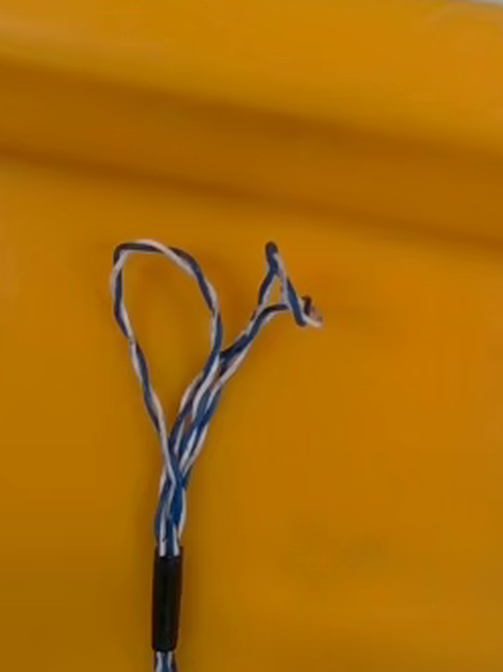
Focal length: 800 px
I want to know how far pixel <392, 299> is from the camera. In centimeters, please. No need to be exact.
15 cm.

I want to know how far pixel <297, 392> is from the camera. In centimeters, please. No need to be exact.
15 cm.

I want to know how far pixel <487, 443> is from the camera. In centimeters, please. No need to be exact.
16 cm.

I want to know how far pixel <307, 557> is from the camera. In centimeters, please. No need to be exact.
16 cm.

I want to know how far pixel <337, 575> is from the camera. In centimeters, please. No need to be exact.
16 cm.

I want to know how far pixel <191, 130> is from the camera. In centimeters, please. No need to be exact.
11 cm.

